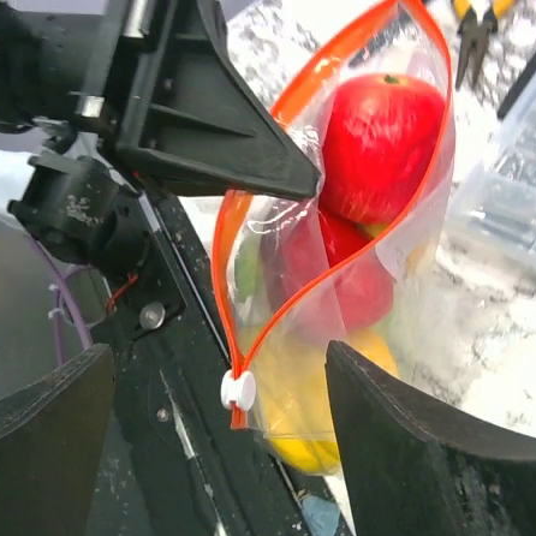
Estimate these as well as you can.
Q1. Is the bag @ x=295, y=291 left or right of the robot hand? Answer in a sentence.
A1. Aligning the TCP with the bag requires a shift to the right.

Q2. State whether the red apple @ x=382, y=131 appears left or right of the gripper. Answer in a sentence.
A2. To reach the red apple @ x=382, y=131, the hand has to go right.

Q3. What is the projected distance from the fingertips to the red apple @ x=382, y=131 along the approach direction? No need to be exact. Answer in a sentence.
A3. In the gripper's forward direction, the gap from the tips to the red apple @ x=382, y=131 measures 12 cm.

Q4. Advance the TCP 10 cm along its approach direction: would it remain short of the bag? (yes/no)
A4. no

